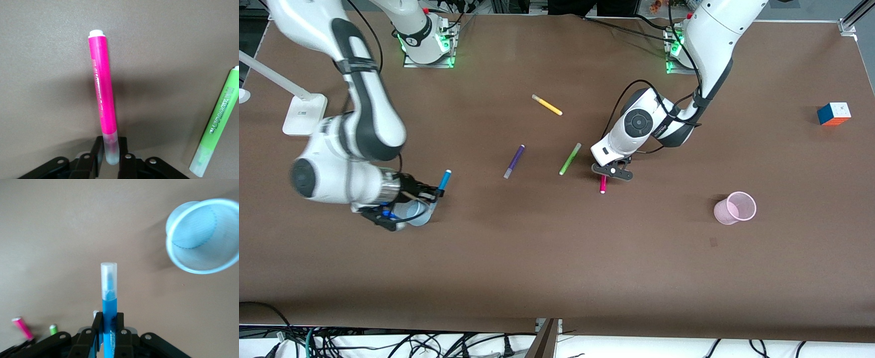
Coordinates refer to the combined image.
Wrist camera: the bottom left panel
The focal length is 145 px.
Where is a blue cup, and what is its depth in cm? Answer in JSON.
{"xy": [203, 236], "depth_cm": 25.1}
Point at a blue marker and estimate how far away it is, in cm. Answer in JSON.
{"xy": [109, 291], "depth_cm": 13.8}
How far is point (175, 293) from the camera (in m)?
0.32
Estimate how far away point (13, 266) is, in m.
0.40
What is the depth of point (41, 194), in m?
0.29
